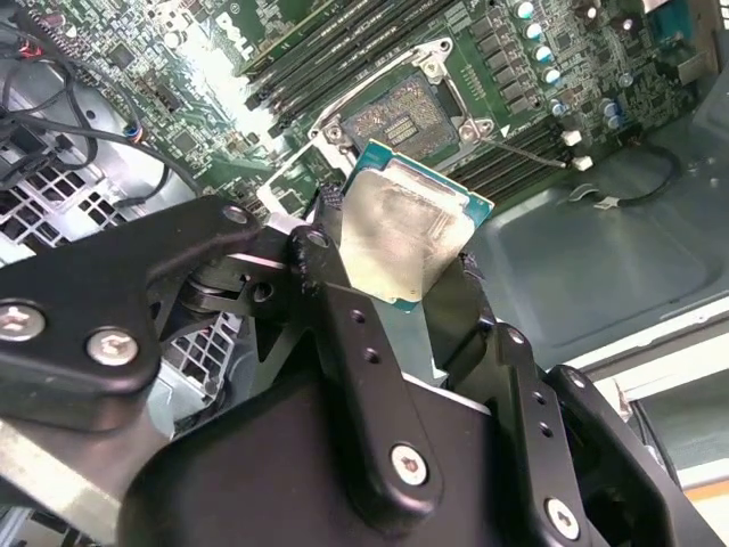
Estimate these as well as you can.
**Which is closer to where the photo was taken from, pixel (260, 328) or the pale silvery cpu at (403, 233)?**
Pixel (260, 328).

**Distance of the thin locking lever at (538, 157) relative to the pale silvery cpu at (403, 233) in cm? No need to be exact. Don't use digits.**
Nineteen centimetres.

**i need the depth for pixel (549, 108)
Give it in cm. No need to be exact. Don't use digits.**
Twenty-eight centimetres.

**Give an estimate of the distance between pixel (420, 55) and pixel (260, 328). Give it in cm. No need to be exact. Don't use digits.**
Twenty-one centimetres.

